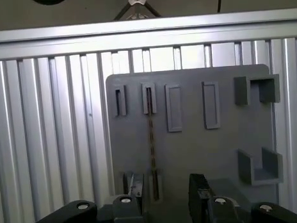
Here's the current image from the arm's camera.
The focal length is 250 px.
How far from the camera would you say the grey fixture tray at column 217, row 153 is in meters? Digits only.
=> 0.325
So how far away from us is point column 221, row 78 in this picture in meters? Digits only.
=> 0.316
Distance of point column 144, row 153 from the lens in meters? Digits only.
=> 0.321
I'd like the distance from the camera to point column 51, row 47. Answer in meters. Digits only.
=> 0.313
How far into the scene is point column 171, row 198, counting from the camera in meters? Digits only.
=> 0.329
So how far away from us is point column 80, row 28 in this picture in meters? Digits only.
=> 0.312
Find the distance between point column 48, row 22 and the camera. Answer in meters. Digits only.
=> 1.082
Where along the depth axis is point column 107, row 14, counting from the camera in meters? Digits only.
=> 1.083
